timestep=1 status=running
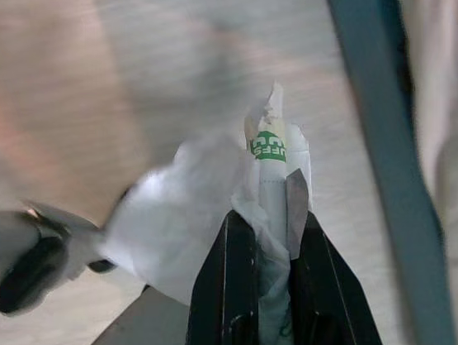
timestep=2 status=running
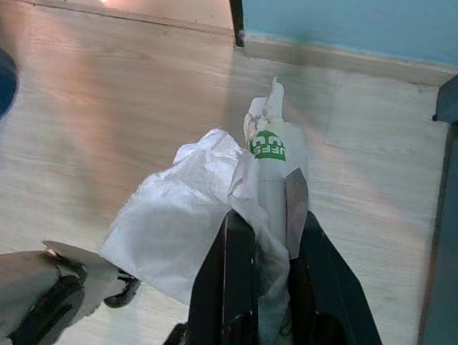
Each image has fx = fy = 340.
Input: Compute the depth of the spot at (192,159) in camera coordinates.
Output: The camera is 127 mm from the spot at (192,159).
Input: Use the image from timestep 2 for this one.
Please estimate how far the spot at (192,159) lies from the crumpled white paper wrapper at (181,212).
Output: 21 mm or so.
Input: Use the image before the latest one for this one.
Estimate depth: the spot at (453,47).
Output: 287 mm or so.
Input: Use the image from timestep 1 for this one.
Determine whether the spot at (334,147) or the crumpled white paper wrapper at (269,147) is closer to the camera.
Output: The closer one is the crumpled white paper wrapper at (269,147).
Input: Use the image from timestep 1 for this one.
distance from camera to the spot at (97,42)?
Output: It's 659 mm away.
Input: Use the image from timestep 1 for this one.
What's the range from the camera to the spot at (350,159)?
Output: Looks like 654 mm.
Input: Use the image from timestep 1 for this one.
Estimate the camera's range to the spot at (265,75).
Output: Maybe 662 mm.
